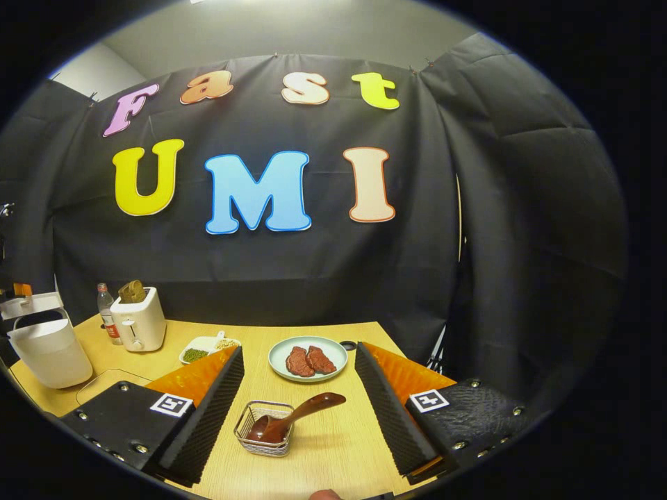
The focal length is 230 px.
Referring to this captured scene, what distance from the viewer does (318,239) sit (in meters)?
0.722

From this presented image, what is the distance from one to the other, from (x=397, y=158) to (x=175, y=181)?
0.821 meters

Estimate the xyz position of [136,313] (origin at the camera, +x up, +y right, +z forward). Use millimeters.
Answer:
(-187, -492, 385)

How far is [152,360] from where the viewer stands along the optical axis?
377 millimetres

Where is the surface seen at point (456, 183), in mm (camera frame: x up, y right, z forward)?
(302, 516, 784)

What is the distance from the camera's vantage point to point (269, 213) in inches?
27.23

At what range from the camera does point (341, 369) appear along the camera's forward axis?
0.446 m

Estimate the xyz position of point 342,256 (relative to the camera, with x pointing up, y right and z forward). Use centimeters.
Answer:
(-2.4, 3.1, 73.7)

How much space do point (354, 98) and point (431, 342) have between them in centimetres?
118.7

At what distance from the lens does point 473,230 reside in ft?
2.333

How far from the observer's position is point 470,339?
648 mm

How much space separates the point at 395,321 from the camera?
785 millimetres

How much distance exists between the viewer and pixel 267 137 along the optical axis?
2.203 feet

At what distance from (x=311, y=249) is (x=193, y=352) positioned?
1.649 ft

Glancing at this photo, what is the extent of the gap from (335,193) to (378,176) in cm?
18.0

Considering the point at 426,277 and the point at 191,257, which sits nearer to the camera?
the point at 191,257

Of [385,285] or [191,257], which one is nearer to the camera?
[191,257]

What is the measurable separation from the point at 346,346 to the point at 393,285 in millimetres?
320

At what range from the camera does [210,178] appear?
63.5 centimetres

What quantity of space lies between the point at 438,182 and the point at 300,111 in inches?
23.94

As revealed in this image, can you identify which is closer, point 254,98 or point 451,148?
point 254,98
